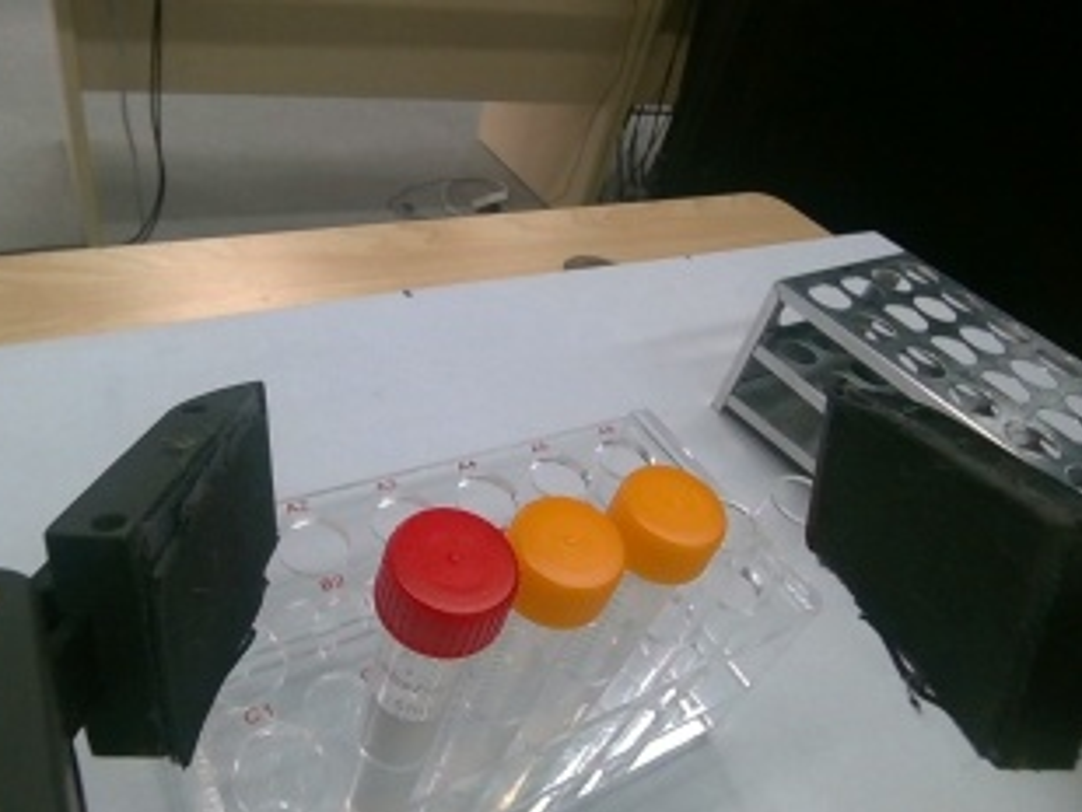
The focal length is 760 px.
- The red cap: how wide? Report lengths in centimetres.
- approx. 1.9 cm
